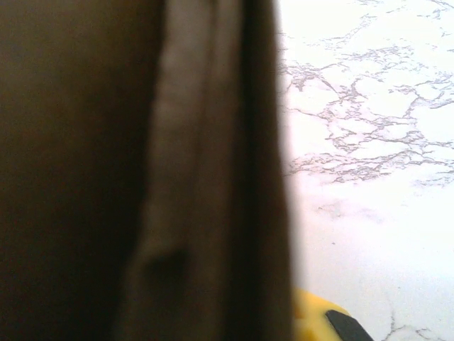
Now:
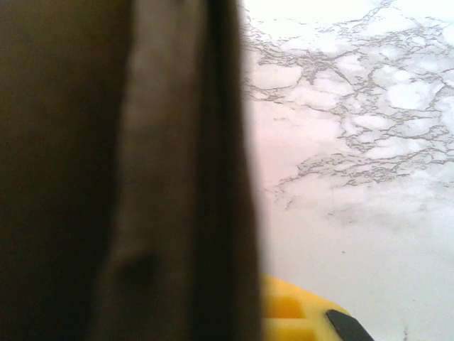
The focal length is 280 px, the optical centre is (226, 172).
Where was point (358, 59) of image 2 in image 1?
[342, 71]
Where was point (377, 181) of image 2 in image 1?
[362, 179]
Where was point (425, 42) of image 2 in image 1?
[400, 59]
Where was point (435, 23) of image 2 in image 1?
[408, 43]
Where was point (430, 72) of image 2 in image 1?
[405, 84]
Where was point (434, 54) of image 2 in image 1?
[408, 70]
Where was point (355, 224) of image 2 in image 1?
[344, 218]
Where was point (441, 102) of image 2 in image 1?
[416, 111]
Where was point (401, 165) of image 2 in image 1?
[383, 164]
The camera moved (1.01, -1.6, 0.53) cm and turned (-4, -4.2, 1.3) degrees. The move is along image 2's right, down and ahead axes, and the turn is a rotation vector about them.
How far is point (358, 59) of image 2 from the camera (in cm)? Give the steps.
In image 1: (342, 71)
Lens distortion: small
Corrected for the turn = (342, 71) rotated by (4, 4.2, -1.3) degrees = (368, 41)
Shift in y = 41 - 59 = -18 px
Pixels from centre = 41 - 172 = -131 px
Depth = (focal length · move down - pixels from centre · move ahead) / shift = (280 · (-1.6) - (-131) · 0.53) / (-18) = (-448 - (-69.43)) / (-18) = -378.57 / (-18) = 21.0 cm
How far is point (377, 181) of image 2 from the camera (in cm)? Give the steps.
In image 1: (362, 179)
Lens distortion: small
Corrected for the turn = (362, 179) rotated by (4, 4.2, -1.3) degrees = (388, 156)
Shift in y = 156 - 181 = -25 px
Pixels from centre = 156 - 172 = -16 px
Depth = (focal length · move down - pixels from centre · move ahead) / shift = (280 · (-1.6) - (-16) · 0.53) / (-25) = (-448 - (-8.48)) / (-25) = -439.52 / (-25) = 17.6 cm
